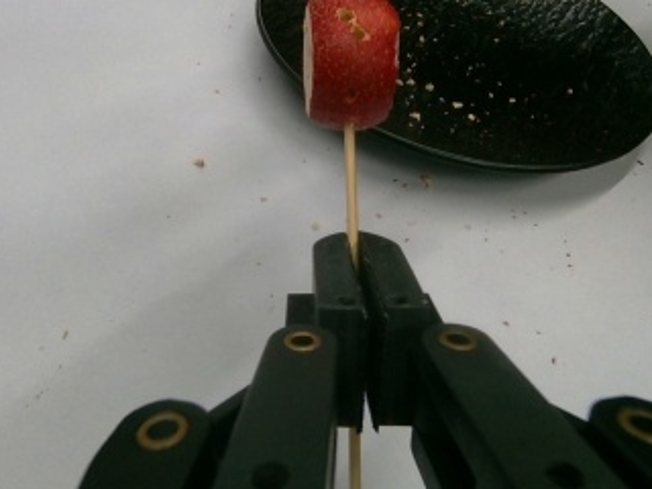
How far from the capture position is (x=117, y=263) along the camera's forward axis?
0.498 feet

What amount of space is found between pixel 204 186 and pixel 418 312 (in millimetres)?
124

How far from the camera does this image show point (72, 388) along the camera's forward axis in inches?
5.01

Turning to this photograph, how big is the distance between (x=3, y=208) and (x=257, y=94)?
4.65 inches

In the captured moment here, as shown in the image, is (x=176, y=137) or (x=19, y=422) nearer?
(x=19, y=422)

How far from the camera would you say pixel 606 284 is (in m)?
0.178

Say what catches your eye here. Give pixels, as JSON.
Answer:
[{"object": "skewer", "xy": [349, 184]}]

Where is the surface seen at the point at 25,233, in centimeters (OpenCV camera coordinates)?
(-10.8, -0.4, 15.3)

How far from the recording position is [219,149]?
189 millimetres

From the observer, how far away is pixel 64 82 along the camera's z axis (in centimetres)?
19.9

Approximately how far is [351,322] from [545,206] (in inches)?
6.04

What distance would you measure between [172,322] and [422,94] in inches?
6.08

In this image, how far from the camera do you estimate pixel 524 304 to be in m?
0.167

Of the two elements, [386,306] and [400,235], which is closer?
[386,306]

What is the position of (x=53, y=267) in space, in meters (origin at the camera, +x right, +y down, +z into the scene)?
(-0.094, 0.008, 0.148)

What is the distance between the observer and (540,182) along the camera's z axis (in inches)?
8.11

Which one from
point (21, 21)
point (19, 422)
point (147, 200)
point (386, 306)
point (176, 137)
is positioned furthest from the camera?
point (21, 21)

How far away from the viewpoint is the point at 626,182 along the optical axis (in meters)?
0.214
